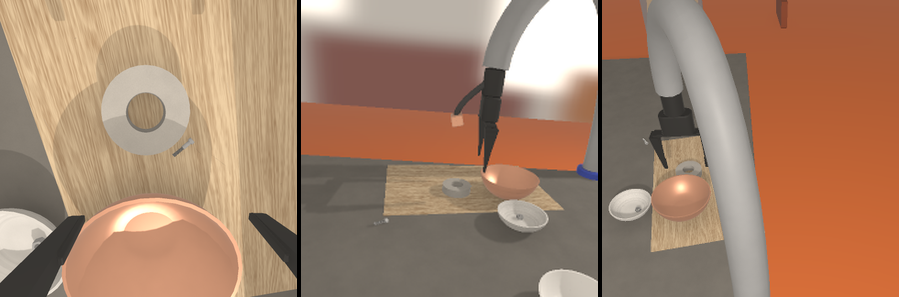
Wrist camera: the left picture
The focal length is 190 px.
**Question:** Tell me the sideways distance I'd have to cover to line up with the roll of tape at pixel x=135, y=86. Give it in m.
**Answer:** 0.021 metres left

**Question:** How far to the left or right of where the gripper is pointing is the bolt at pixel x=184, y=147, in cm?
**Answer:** 2.3 centimetres right

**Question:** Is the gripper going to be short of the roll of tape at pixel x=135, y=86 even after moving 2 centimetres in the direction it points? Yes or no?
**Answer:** yes

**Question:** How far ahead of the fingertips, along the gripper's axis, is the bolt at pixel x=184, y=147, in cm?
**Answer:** about 7.2 centimetres

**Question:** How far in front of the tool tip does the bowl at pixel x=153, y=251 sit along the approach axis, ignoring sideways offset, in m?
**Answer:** about 0.070 metres

